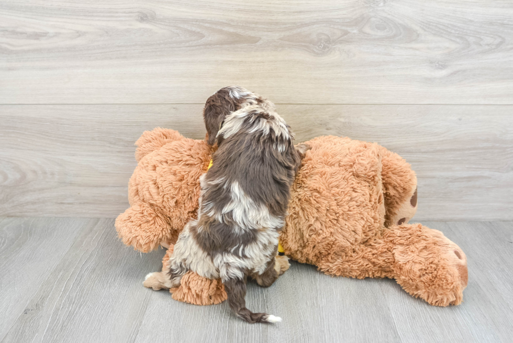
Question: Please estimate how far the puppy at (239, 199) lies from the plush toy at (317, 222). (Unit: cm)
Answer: 15.6

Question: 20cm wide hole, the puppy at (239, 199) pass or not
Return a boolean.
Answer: True

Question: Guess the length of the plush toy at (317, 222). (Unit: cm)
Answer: 54.4

